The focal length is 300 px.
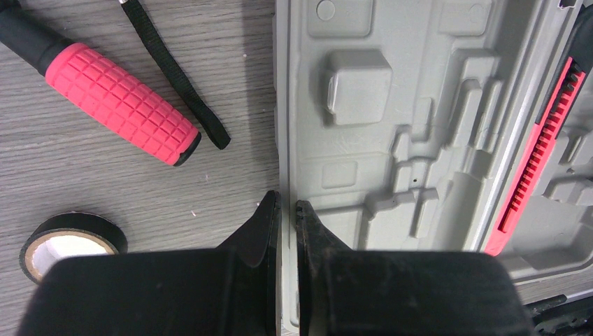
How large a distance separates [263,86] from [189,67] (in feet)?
0.107

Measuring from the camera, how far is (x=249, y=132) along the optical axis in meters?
0.148

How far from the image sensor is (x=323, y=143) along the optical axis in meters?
0.152

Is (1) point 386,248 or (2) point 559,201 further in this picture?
(2) point 559,201

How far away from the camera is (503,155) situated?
0.162m

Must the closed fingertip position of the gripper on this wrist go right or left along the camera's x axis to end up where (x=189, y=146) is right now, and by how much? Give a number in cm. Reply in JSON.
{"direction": "left", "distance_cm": 4.0}

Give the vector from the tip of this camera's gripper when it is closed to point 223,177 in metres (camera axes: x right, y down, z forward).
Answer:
(-0.034, -0.014, 0.006)

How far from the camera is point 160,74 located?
0.417 feet

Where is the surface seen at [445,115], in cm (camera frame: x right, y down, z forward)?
(7.7, -2.8, 15.5)

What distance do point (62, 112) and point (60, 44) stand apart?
1.33 inches

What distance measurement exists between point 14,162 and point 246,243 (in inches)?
4.71

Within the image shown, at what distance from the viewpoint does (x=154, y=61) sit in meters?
0.124

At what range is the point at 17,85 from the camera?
4.62 inches

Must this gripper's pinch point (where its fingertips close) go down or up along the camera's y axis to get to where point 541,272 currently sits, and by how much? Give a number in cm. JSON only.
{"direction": "down", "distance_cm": 6.4}

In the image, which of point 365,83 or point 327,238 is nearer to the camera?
point 327,238

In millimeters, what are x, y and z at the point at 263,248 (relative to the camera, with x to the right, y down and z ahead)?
(-9, 22, 82)

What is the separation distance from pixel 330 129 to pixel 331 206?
46 millimetres

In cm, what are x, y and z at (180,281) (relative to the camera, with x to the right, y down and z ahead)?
(-1.2, 1.2, 3.2)

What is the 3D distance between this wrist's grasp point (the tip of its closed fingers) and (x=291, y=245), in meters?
0.021

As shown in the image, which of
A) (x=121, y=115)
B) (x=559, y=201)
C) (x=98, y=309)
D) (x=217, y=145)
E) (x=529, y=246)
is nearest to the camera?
(x=98, y=309)

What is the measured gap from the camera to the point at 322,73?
0.137 meters

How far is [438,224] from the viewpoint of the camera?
0.190 meters

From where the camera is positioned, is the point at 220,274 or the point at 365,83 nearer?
the point at 220,274

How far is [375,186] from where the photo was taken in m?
0.168

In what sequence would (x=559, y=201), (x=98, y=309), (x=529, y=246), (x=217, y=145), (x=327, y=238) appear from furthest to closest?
(x=529, y=246)
(x=559, y=201)
(x=217, y=145)
(x=327, y=238)
(x=98, y=309)

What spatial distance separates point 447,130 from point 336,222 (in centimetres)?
7.7

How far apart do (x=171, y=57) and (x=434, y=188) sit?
0.149 meters
